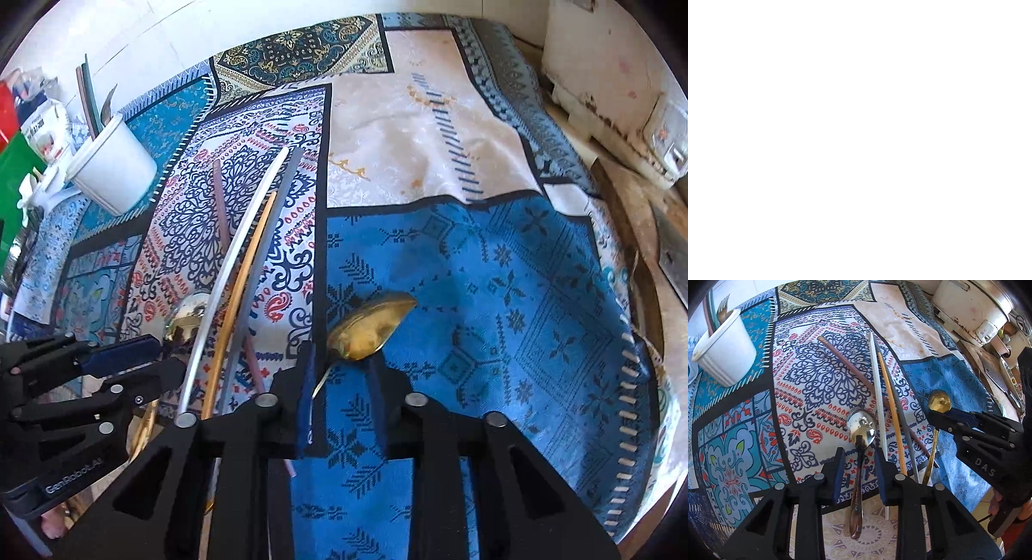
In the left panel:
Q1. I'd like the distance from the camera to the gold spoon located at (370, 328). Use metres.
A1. approx. 0.115 m

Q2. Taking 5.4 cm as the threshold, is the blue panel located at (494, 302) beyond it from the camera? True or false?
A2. true

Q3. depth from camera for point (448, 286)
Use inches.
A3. approx. 5.0 in

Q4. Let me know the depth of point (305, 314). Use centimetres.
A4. approx. 13.9 cm

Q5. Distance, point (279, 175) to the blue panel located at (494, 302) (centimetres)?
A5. approx. 16.5 cm

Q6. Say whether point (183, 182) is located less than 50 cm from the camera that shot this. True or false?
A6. true

